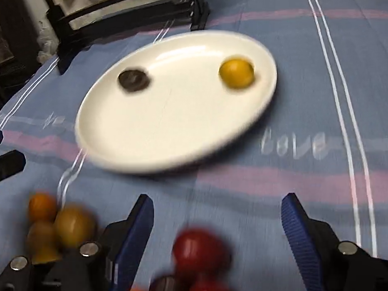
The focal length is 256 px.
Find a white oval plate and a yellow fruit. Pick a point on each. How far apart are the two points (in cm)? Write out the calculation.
White oval plate: pixel (160, 137), depth ≈ 28.0 cm
Yellow fruit: pixel (237, 72), depth ≈ 28.3 cm
Difference in the image plane ≈ 11.3 cm
Depth difference = 28.3 - 28.0 = 0.3 cm
Total distance = √(difference in the image plane² + depth difference²) = √(11.3² + 0.3²) = 11.3 cm
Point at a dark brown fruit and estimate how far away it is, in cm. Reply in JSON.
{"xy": [134, 79], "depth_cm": 33.8}
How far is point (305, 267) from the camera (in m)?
0.081
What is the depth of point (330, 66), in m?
0.292
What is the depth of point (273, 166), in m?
0.226
